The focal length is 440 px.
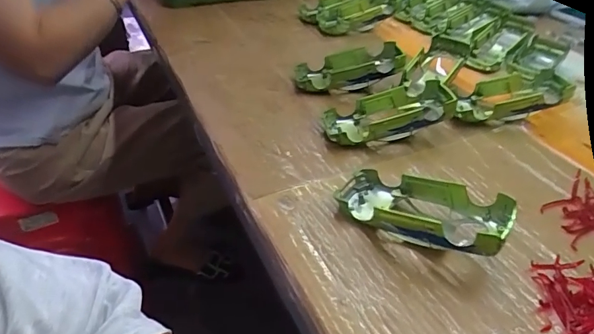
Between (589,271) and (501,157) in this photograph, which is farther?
(501,157)

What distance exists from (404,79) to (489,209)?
0.249 m

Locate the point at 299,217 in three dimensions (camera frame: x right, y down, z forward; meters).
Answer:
(0.002, 0.041, 0.354)

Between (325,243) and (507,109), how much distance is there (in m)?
0.276

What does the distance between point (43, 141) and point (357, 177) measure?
58.9cm

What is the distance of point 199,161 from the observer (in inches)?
33.94

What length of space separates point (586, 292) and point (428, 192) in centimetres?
12.8

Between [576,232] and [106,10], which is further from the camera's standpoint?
[106,10]

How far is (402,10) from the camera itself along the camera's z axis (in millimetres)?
769

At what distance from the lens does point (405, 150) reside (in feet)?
1.435

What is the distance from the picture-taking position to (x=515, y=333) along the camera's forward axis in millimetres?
276

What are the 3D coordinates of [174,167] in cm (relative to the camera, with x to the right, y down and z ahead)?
(-23.8, 0.1, 85.3)

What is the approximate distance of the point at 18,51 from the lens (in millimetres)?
638

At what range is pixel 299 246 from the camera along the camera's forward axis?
0.327 m

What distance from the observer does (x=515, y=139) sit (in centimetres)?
46.6

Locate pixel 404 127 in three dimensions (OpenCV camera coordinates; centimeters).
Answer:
(10.6, -3.9, 42.9)

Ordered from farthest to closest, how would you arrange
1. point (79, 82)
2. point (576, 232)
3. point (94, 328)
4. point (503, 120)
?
1. point (79, 82)
2. point (503, 120)
3. point (576, 232)
4. point (94, 328)

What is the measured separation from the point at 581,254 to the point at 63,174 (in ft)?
2.462

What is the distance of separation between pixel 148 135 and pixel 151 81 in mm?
130

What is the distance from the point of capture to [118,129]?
85.0 cm

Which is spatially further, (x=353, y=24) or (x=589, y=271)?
(x=353, y=24)

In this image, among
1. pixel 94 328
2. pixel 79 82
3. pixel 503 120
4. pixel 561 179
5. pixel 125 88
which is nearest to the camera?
pixel 94 328

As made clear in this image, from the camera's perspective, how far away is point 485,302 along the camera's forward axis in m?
0.296
